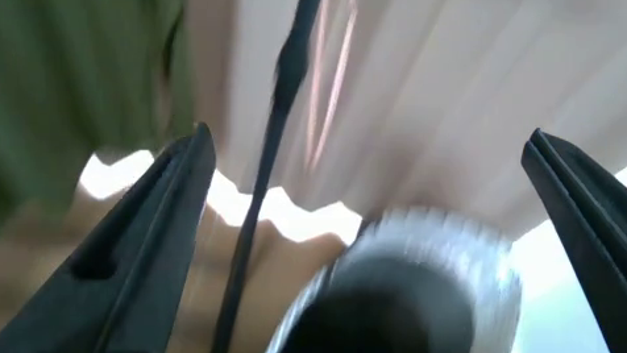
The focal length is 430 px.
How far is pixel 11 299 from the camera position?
36.77 inches

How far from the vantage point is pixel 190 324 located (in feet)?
3.242

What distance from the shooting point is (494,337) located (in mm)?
774

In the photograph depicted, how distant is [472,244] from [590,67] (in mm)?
396

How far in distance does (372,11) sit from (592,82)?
0.427 m

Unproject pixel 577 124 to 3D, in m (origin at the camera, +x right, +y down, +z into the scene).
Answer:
(0.532, -0.105, 0.820)

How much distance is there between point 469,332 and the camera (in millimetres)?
867

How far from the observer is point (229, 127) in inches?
39.18

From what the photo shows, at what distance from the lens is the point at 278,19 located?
0.736 meters

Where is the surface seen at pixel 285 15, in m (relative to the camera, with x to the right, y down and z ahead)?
(-0.048, -0.278, 0.731)

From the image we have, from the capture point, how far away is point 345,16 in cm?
72.3

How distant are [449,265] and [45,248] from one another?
0.885 metres

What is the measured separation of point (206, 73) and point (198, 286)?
495 millimetres

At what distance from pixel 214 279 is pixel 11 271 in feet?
1.377

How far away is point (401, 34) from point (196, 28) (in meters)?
0.365

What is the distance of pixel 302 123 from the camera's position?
963 millimetres

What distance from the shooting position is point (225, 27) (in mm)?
758

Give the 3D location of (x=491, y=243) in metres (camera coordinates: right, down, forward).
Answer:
(0.349, 0.130, 0.816)
